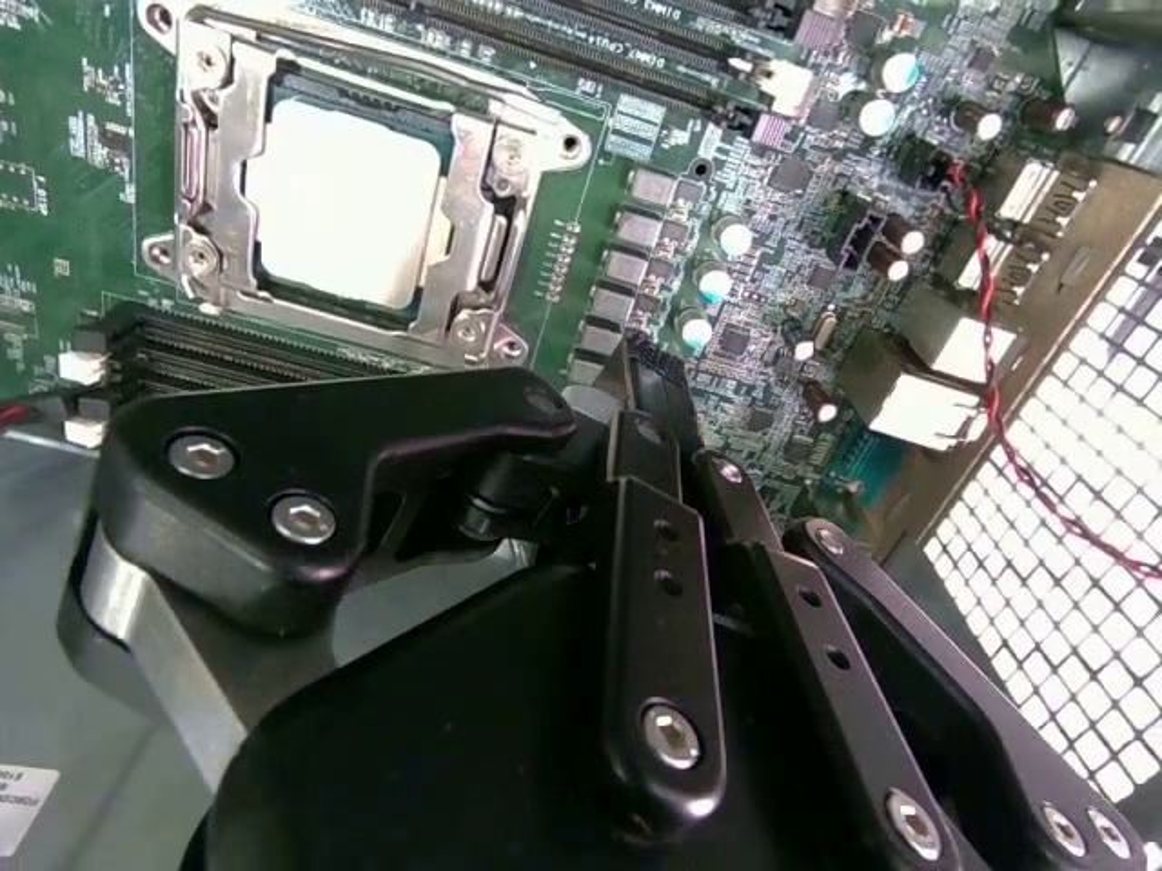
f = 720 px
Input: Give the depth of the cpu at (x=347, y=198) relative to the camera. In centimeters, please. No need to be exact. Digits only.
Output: 17
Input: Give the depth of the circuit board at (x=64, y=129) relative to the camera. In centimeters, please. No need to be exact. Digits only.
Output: 17
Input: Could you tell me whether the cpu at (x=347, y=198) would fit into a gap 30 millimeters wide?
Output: no
